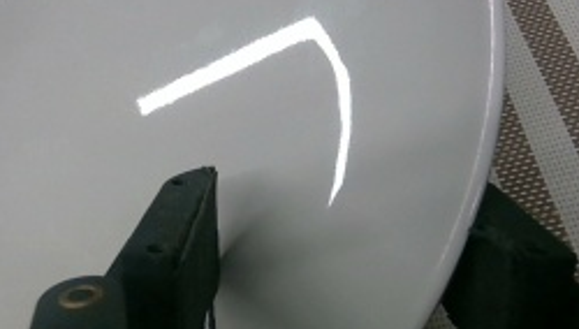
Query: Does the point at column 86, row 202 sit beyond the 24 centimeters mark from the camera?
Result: no
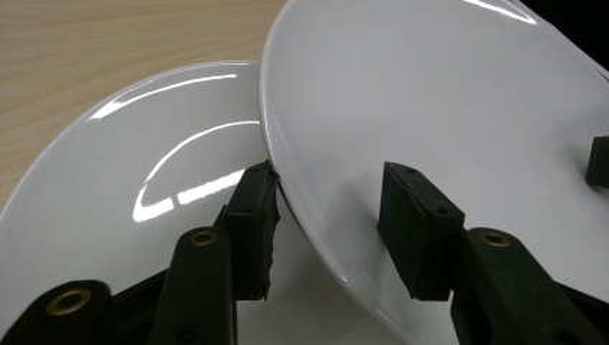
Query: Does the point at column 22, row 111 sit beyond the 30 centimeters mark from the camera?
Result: no
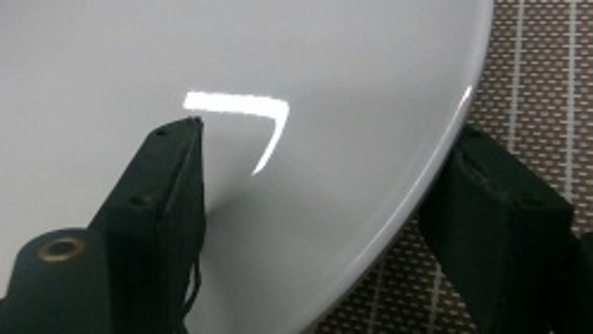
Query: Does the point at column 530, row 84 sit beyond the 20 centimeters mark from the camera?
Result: no
